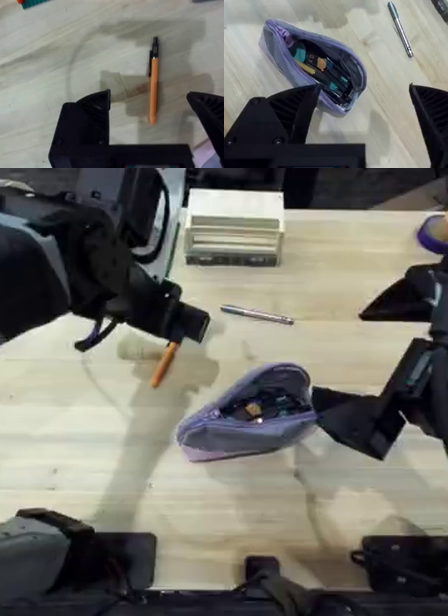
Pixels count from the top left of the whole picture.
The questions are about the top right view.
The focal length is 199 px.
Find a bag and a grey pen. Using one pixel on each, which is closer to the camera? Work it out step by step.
Bag: at (317, 68), depth ~ 37.8 cm
Grey pen: at (400, 29), depth ~ 47.2 cm
Comparison: 37.8 < 47.2
Closer to the camera: bag
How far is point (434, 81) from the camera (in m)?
0.472
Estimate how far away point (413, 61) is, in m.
0.470
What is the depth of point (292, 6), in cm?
42.5
